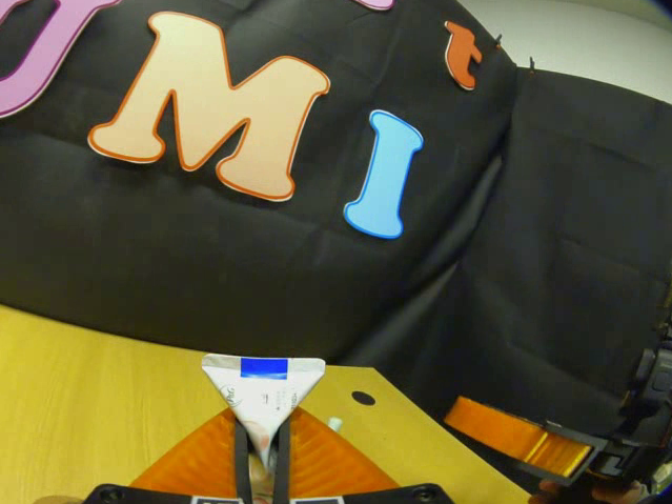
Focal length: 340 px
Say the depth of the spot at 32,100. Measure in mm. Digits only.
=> 290
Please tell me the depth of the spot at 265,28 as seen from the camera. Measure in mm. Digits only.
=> 473
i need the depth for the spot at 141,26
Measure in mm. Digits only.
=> 351
